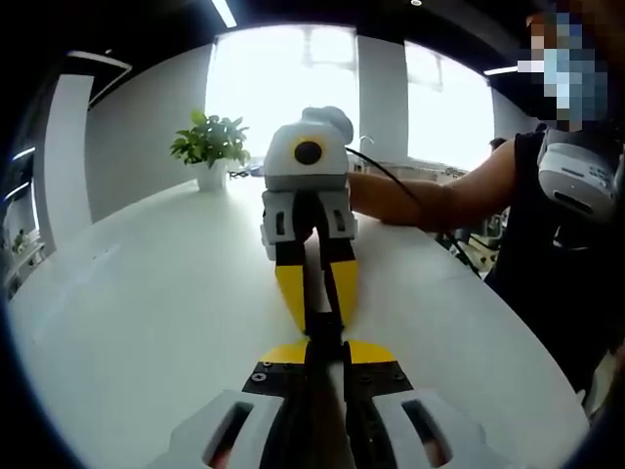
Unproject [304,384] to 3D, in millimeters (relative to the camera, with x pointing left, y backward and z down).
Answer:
(7, -68, 55)

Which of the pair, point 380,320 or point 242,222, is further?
point 242,222

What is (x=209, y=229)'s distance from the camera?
34.0 cm

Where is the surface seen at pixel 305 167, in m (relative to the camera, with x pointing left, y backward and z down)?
(0.014, -0.163, -0.064)

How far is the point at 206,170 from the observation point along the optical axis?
0.732 meters

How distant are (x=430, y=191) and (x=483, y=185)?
10.4 cm

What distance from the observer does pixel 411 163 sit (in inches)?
84.94

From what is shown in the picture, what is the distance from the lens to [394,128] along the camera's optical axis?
1.995 metres

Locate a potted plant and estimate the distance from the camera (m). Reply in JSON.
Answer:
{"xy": [208, 151], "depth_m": 0.658}

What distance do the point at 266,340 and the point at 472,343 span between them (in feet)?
0.527

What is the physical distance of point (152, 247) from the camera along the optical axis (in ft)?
0.884

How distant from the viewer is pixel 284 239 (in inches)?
6.54

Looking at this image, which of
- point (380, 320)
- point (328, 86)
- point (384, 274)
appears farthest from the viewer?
point (328, 86)

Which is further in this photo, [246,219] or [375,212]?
[246,219]

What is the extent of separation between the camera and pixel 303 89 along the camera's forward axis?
1817mm

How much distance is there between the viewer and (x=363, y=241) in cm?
29.0

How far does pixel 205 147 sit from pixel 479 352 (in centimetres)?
92.9

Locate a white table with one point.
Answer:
(147, 312)

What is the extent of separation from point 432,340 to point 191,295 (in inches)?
8.67
